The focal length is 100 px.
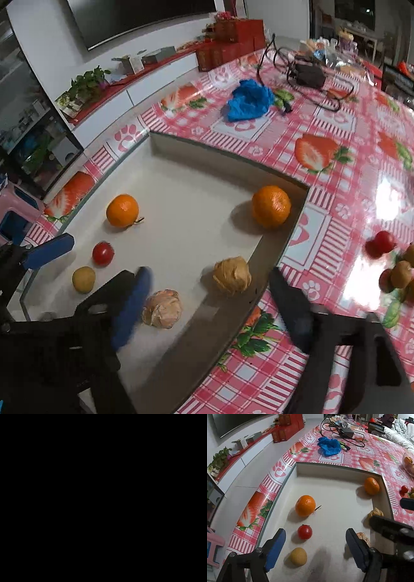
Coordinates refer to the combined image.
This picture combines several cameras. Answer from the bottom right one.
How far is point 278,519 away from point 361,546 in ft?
0.476

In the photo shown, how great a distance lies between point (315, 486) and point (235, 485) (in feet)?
4.596

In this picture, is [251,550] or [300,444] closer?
[251,550]

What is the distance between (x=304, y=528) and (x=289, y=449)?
9.07 inches

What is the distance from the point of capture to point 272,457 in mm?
1381

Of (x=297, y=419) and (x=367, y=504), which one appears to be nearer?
(x=367, y=504)

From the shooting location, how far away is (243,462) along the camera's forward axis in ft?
3.942

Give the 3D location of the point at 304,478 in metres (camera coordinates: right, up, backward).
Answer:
(-0.014, 0.047, -0.234)

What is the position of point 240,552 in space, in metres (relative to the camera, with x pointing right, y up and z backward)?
(-0.131, -0.095, -0.127)

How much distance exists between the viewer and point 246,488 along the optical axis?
40.82 inches

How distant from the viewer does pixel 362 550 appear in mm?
67

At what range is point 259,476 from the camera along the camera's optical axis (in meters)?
1.129

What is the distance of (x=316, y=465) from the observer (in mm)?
216

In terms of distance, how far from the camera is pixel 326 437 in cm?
33.8

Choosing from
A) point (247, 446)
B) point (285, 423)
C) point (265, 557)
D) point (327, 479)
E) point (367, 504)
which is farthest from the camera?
point (285, 423)

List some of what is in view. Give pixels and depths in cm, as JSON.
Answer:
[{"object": "red tomato", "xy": [304, 532], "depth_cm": 13.6}, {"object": "shallow white tray", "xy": [334, 470], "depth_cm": 21.2}, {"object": "blue crumpled bag", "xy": [329, 445], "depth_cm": 31.8}, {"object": "yellow fruit", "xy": [298, 555], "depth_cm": 11.3}]

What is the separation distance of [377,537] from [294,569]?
0.493 ft

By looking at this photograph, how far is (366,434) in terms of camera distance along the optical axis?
457mm
